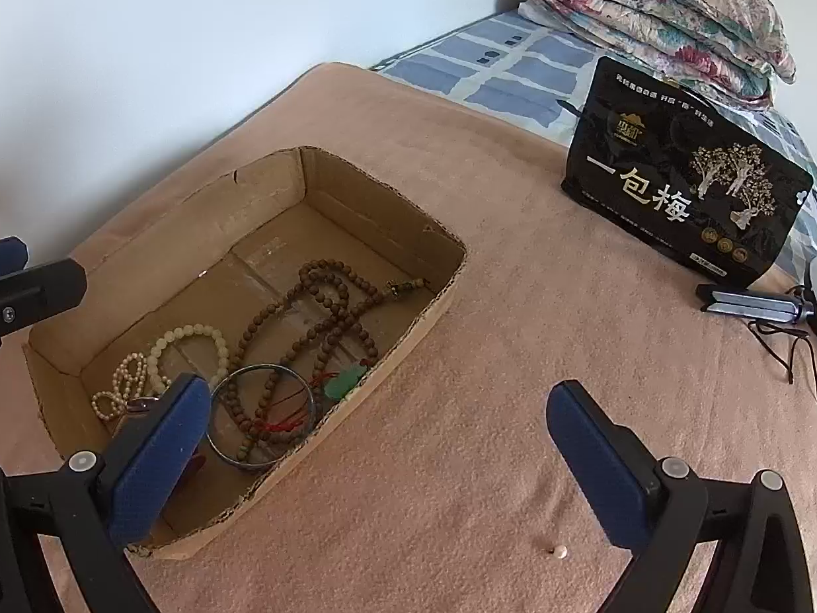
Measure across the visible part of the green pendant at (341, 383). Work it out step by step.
Physical span ≈ 2.9 cm
Edge pixels: (328, 396), (361, 365)
Span in the image = sqrt((361 - 328)^2 + (396 - 365)^2) = 45 px
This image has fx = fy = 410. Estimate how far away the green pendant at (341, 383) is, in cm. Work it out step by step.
Depth = focal length * physical span / span in the image = 410 * 2.9 / 45 = 26.4 cm
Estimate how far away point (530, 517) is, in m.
0.19
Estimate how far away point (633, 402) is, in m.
0.24
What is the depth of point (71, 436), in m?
0.17
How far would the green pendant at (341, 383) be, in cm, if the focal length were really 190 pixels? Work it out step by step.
Depth = focal length * physical span / span in the image = 190 * 2.9 / 45 = 12.2 cm
